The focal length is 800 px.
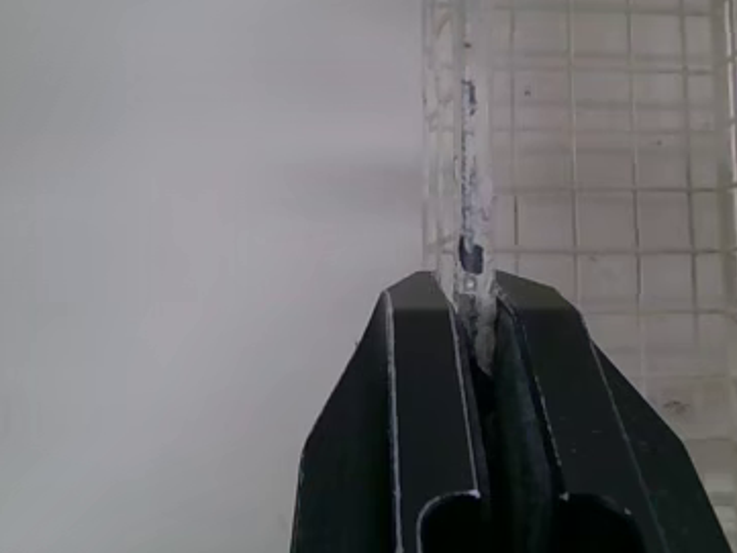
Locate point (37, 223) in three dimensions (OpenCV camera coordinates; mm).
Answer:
(-75, -12, 184)

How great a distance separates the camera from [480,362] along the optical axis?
8.0cm

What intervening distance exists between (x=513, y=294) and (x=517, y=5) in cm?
12.7

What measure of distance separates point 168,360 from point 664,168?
12.3 centimetres

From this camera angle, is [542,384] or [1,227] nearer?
[542,384]

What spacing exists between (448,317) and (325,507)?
0.024m

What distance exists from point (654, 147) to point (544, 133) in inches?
1.06

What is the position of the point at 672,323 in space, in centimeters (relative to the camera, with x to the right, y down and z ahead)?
(7.1, 1.1, 18.2)

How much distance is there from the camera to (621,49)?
185 millimetres

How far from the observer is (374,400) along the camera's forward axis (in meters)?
0.070

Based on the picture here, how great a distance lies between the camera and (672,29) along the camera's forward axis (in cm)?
18.8

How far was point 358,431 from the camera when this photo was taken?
68 mm

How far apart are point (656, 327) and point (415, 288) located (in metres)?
0.118

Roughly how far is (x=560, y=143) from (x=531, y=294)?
0.111 metres

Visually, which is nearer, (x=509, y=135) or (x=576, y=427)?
(x=576, y=427)

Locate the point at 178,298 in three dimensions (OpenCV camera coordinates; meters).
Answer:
(-0.042, 0.005, 0.180)

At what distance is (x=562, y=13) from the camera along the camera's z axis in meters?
0.185

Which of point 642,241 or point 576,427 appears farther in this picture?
point 642,241

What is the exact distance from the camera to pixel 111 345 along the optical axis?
181mm

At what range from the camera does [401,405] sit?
0.222ft

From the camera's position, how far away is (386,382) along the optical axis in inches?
2.79
